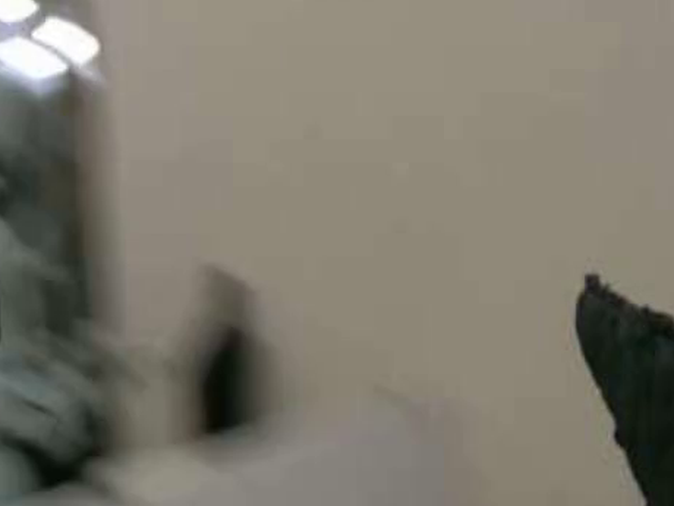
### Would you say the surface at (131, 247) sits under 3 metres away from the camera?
Yes.

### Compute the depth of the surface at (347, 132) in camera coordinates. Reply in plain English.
About 1.72 metres from the camera.

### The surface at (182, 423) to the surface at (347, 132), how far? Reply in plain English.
They're about 0.87 metres apart.

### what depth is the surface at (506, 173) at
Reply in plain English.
Close to 1.50 metres.

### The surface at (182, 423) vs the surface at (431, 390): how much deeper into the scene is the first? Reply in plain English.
Close to 0.59 metres.

